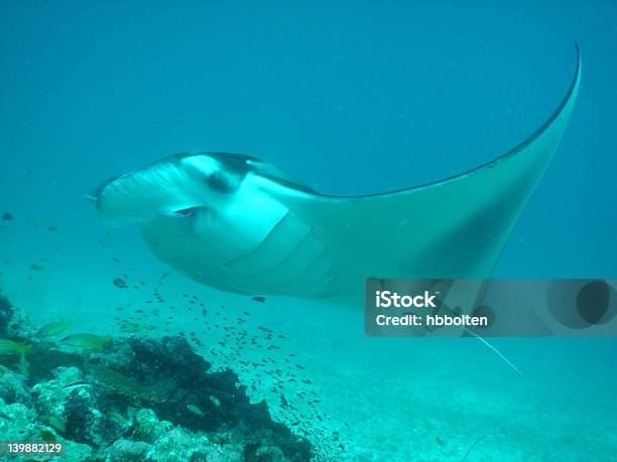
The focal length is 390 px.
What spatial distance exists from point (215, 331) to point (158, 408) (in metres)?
10.9

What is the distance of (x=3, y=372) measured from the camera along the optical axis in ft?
10.1

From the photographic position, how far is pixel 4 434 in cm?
242

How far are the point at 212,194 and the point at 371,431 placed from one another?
23.2 ft

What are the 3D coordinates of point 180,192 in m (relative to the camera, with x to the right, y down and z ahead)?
(-0.90, -0.27, 2.74)

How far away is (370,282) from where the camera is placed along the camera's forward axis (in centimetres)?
371

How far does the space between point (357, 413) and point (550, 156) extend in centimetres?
742

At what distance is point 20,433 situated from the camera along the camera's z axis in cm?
248

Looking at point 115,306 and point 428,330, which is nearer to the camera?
point 428,330

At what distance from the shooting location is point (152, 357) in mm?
4039

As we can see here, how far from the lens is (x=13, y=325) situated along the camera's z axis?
558 centimetres

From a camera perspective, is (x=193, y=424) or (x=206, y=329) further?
(x=206, y=329)

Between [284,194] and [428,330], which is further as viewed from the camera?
[428,330]

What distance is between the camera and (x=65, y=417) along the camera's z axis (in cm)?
267

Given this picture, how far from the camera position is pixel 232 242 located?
9.65 ft

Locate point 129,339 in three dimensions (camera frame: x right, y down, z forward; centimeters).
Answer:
(-189, 115, 409)

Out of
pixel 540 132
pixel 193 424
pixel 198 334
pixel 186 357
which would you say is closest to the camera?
pixel 540 132

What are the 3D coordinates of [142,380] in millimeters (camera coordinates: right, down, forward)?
(-1625, 1472, 3801)

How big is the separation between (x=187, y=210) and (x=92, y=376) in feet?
5.90

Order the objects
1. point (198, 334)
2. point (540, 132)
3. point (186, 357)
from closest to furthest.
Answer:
point (540, 132) < point (186, 357) < point (198, 334)

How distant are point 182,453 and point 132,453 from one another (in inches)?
12.2

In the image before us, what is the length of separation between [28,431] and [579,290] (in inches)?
211

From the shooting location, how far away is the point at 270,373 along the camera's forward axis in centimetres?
978
